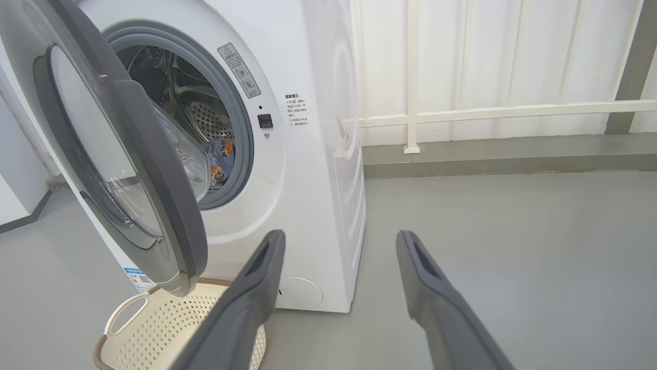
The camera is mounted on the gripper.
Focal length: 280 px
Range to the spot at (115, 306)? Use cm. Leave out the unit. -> 72.9
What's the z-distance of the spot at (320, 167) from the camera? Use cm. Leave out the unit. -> 43.1
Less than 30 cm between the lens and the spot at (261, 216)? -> Nope.
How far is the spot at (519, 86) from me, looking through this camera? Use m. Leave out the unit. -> 1.005
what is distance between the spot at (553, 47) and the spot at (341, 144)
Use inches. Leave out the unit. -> 36.7
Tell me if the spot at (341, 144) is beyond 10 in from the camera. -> Yep.
